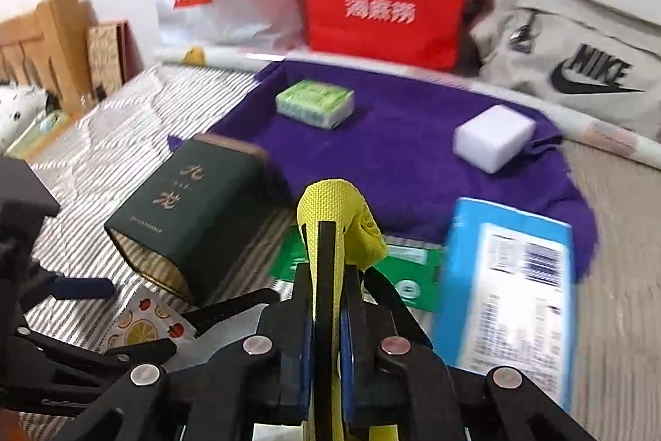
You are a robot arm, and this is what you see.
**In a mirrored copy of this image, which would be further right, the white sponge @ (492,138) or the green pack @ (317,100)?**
The green pack.

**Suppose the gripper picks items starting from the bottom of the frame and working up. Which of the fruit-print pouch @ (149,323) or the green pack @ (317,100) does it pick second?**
The green pack.

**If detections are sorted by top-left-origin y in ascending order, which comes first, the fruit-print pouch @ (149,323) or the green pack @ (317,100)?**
The green pack.

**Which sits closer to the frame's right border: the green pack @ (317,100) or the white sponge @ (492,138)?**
The white sponge.

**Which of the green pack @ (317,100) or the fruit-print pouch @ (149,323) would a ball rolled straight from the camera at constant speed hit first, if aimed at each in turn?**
The fruit-print pouch.

